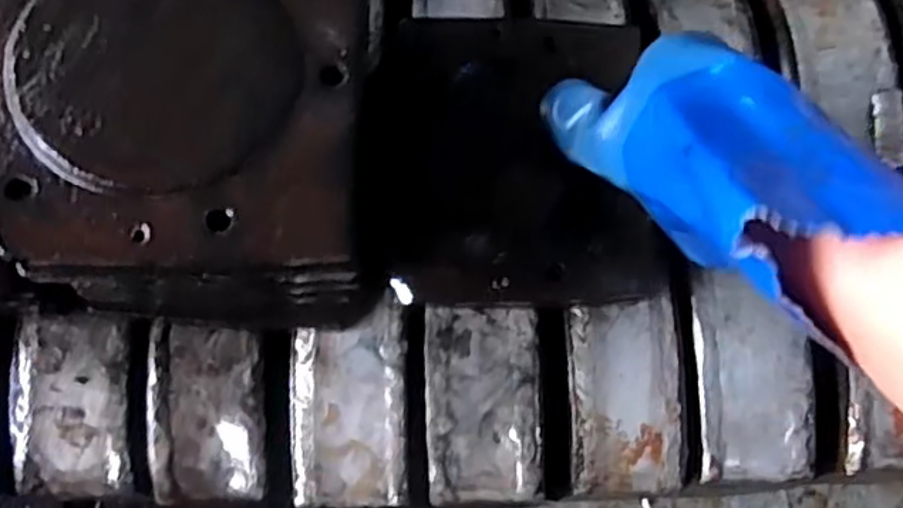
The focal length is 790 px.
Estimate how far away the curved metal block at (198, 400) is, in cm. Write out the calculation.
Edge pixels: (204, 326), (207, 499)
Actual span: about 9.4 cm
Span in pixels = sqrt((207 - 204)^2 + (499 - 326)^2) = 173 px
Depth = focal length * actual span / span in pixels = 790 * 9.4 / 173 = 42.9 cm
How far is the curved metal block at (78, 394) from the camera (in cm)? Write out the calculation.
Edge pixels: (68, 315), (71, 496)
Actual span: about 9.6 cm
Span in pixels = sqrt((71 - 68)^2 + (496 - 315)^2) = 181 px
Depth = focal length * actual span / span in pixels = 790 * 9.6 / 181 = 41.9 cm
